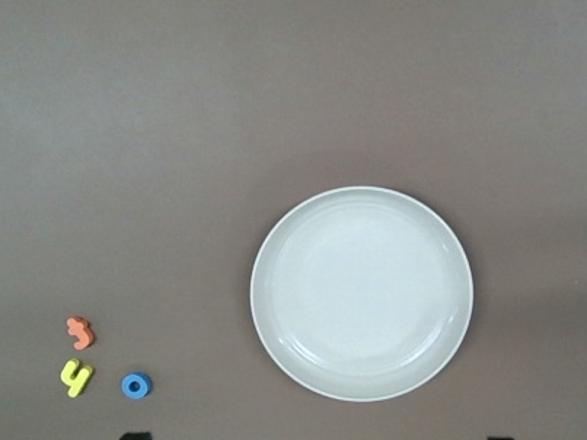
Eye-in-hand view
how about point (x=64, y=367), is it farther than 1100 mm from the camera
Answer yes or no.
No.
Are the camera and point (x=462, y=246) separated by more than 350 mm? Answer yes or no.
Yes.
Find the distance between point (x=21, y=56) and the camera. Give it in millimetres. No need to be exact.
532 mm.
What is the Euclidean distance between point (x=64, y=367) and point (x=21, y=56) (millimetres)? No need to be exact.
288 mm.
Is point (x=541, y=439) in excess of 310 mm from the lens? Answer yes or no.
Yes.
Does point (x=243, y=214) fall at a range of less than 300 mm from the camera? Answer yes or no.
No.
